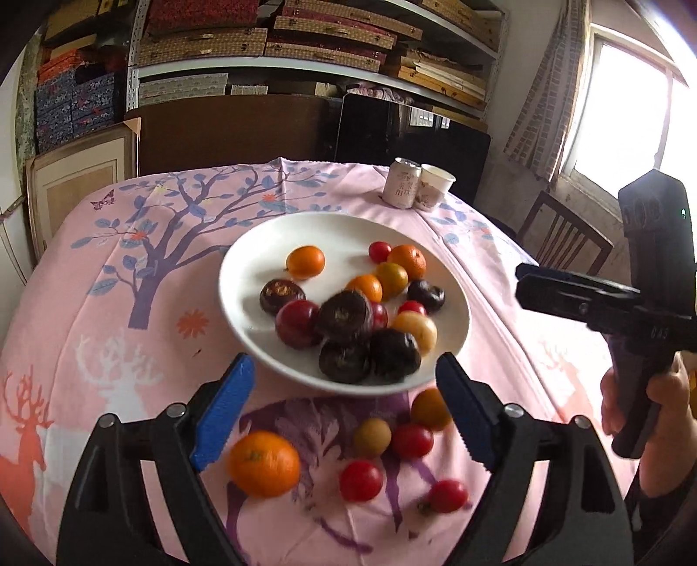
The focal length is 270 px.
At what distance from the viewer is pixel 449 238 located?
0.440 meters

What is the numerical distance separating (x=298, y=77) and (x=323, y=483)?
1390 millimetres

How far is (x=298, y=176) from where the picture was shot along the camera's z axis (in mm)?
520

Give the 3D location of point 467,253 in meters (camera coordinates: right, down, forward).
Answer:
(0.208, -0.057, 0.419)

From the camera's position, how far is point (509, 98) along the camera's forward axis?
1.114 m

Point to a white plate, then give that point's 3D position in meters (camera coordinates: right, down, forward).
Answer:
(244, 257), at (-0.105, -0.031, 0.265)

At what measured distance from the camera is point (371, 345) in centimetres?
19.7

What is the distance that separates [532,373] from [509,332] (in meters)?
0.064

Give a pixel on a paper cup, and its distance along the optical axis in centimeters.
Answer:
(434, 187), 48.0 centimeters

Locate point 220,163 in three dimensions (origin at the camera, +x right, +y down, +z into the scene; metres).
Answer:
(-0.525, -0.520, 0.961)

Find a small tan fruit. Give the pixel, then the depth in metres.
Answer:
(371, 438), 0.163 metres

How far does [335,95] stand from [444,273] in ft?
3.956

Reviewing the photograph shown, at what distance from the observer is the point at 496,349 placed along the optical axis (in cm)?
27.0

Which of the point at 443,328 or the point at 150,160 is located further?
the point at 150,160

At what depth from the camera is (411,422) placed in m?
0.193

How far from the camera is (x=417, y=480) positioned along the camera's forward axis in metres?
0.158

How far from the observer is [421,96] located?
113.4 cm

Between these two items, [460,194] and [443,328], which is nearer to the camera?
[443,328]

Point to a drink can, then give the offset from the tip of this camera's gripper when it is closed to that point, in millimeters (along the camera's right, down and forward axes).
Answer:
[402, 188], offset (108, -220, 344)

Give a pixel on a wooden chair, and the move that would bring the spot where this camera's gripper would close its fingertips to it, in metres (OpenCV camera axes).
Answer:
(562, 242), offset (0.777, -0.194, 0.584)

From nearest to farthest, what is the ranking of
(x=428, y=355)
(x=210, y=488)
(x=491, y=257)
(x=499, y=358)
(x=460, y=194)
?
1. (x=210, y=488)
2. (x=428, y=355)
3. (x=499, y=358)
4. (x=491, y=257)
5. (x=460, y=194)

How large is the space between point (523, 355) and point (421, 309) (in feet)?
0.525
